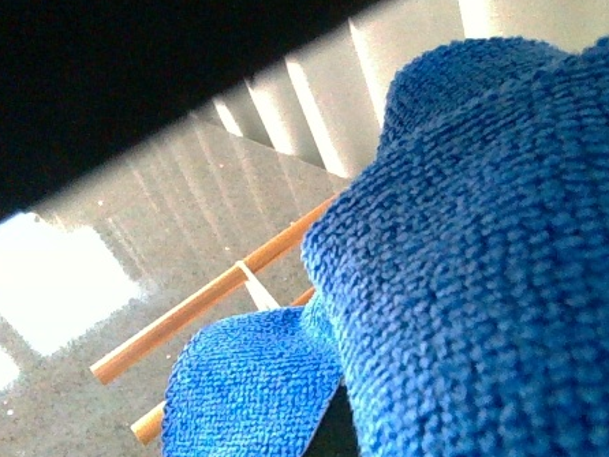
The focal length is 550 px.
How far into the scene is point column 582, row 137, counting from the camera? Approximately 2.2 inches.
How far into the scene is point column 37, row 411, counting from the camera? Approximately 19.7 inches.
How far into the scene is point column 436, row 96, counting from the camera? Approximately 3.3 inches.
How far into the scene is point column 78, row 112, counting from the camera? Approximately 3.0 inches.
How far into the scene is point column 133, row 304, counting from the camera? Approximately 22.6 inches.
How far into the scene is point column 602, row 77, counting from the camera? Approximately 2.3 inches.
